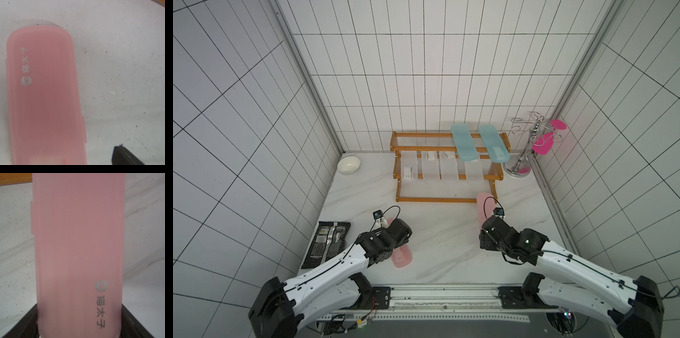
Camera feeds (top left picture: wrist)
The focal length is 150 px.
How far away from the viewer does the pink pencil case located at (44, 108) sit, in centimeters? 15.5
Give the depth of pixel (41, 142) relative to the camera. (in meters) 0.154
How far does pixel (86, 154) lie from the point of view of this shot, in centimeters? 18.2
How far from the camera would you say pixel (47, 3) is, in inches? 6.7
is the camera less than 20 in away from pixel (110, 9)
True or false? True.
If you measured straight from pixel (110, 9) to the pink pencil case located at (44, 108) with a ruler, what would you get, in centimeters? 14.5
